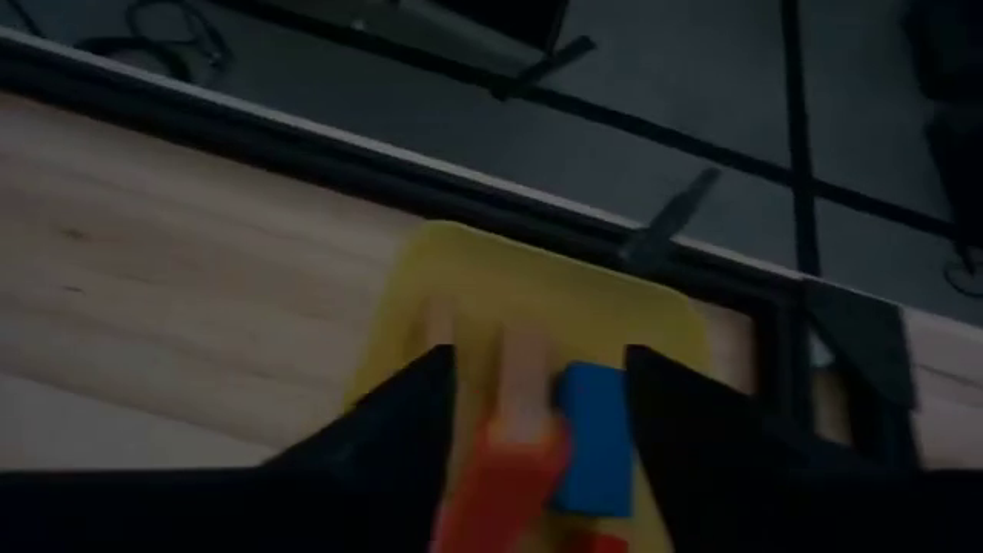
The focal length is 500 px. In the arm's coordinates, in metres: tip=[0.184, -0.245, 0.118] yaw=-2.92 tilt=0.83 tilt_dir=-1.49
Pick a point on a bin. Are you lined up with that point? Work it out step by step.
Bin: at (463, 292)
Spot straight below the gripper: (486, 432)
Error right in the image ≈ -0.012 m
Error up in the image ≈ 0.052 m
Image right, in the arm's axes = (cos(yaw), sin(yaw)) = (cos(-2.92), sin(-2.92)) = (-0.976, -0.220)
Image up, in the arm's axes = (-sin(yaw), cos(yaw)) = (0.220, -0.976)
Move = error right × image right + error up × image up = -0.012 × (-0.976, -0.220) + 0.052 × (0.220, -0.976) = (0.023, -0.048) m
Goal = tip + move = (0.184, -0.245) + (0.023, -0.048) = (0.207, -0.293) m
Length of the move = √(0.023² + (-0.048)²) = 0.053 m
Lined up (within 0.02 m)? 0.053 ≥ 0.02, so no
